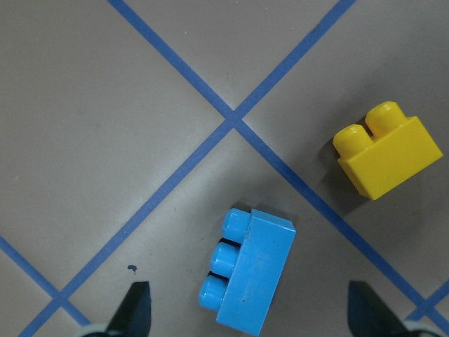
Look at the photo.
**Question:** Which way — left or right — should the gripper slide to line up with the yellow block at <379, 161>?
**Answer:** right

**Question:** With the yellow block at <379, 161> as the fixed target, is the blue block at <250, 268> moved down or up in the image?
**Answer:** up

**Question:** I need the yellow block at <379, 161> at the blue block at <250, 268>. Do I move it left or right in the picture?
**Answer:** left

